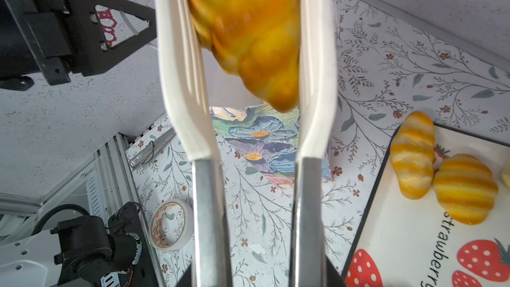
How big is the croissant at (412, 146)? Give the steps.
True size ≈ 13.1 cm
Endpoints: (411, 199), (413, 112)
Apparent size = √((413 − 411)² + (199 − 112)²) = 87 px
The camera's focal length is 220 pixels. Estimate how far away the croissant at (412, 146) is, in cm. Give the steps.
Distance from the camera = focal length × true size ÷ apparent size = 220 × 13.1 ÷ 87 = 33.1 cm
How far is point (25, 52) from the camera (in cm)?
16.5
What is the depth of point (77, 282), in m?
0.465
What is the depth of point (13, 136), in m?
0.486
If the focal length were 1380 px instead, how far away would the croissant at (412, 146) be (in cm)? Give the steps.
Distance from the camera = focal length × true size ÷ apparent size = 1380 × 13.1 ÷ 87 = 207.8 cm
